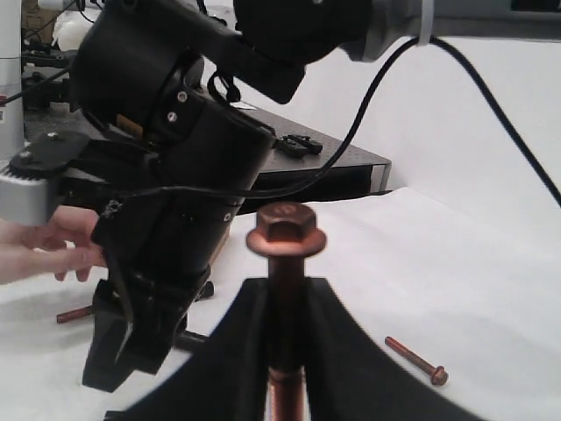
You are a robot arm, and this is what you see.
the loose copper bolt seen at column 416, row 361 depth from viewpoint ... 43.6 cm
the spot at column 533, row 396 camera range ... 42.1 cm
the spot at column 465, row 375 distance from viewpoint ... 43.5 cm
